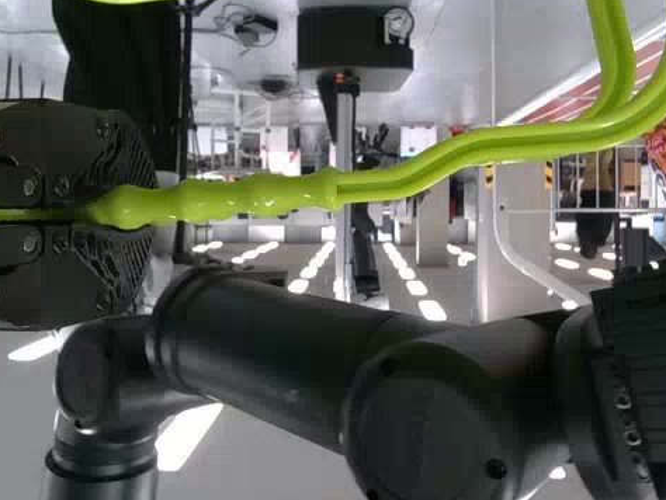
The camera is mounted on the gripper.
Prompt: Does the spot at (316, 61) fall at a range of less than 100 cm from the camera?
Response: no

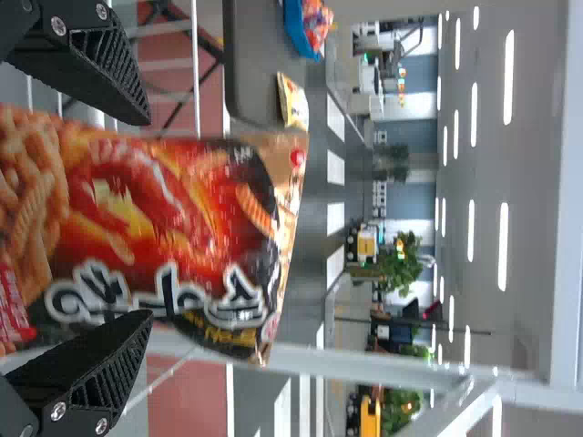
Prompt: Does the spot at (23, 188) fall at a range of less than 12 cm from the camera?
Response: no

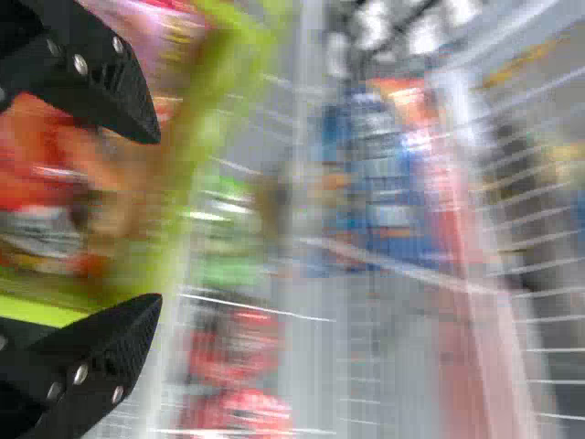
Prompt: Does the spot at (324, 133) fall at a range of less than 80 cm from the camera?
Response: yes

